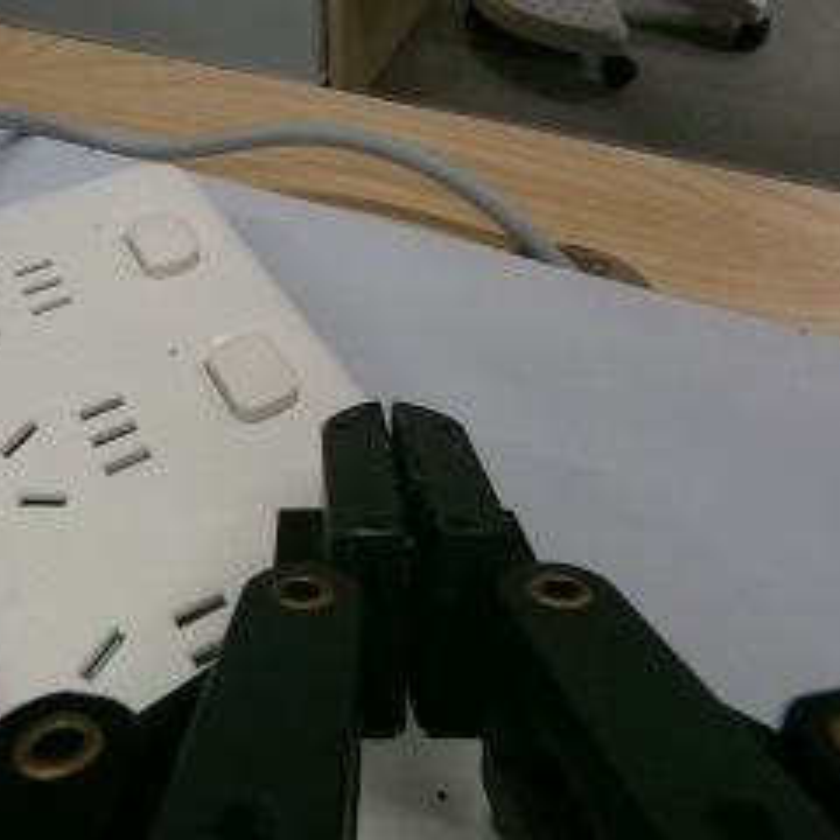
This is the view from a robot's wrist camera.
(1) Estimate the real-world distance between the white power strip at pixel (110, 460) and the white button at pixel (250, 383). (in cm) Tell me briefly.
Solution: About 2.6cm.
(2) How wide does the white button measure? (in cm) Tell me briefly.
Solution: I'd estimate 1.2cm.
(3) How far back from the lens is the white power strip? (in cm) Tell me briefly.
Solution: Roughly 12.2cm from the viewpoint.
